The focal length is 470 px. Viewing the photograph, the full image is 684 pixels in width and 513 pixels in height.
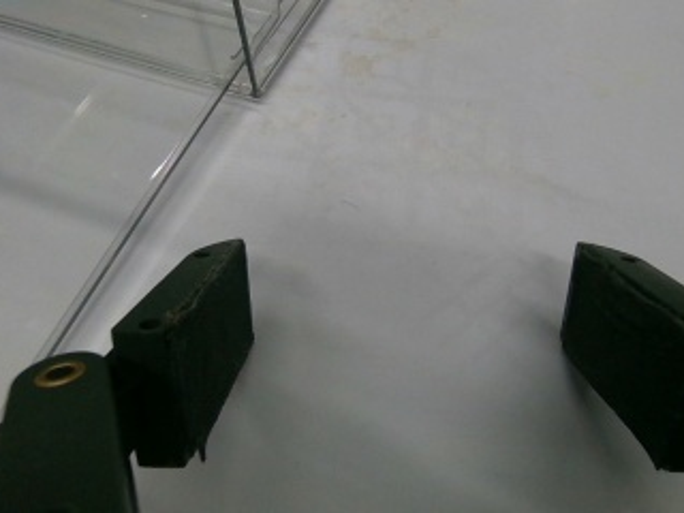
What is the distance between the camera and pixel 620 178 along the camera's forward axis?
12.9 centimetres

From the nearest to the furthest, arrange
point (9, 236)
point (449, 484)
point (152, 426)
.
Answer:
point (152, 426), point (449, 484), point (9, 236)

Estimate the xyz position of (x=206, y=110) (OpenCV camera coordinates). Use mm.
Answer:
(-41, -45, 144)

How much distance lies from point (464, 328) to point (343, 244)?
0.122 ft

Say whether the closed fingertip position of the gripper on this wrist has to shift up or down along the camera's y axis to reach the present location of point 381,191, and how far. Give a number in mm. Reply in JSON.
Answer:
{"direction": "up", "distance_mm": 24}

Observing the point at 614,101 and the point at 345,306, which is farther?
the point at 614,101

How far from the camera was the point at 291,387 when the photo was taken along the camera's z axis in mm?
104

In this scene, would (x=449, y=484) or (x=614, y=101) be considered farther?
(x=614, y=101)

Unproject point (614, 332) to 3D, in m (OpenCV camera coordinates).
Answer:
(0.046, 0.013, 0.076)

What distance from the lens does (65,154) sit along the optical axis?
136 mm

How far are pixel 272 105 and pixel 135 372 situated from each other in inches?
3.96

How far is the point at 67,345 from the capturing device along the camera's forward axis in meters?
0.110

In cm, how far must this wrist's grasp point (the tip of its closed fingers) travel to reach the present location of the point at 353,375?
2.5

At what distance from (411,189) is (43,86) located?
0.119 m

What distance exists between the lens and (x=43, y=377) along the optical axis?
0.061 meters

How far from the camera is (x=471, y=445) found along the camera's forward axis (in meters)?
0.097

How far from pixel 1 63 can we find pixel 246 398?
0.453 feet

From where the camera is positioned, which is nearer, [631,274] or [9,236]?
[631,274]

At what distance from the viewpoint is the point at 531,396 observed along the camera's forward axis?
102 millimetres

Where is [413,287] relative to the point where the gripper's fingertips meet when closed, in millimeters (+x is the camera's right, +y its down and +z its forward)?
(2, 1, 3)

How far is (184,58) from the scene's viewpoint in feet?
0.506

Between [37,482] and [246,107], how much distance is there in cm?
11.8

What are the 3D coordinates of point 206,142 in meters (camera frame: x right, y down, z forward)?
(-0.039, -0.033, 0.138)

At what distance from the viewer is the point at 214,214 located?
0.413 ft

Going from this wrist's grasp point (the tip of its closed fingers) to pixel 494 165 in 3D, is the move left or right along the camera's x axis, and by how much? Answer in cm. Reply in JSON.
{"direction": "right", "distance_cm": 2.9}

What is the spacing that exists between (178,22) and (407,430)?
5.98 inches

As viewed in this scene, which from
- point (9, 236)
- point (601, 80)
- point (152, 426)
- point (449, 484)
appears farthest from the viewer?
point (601, 80)
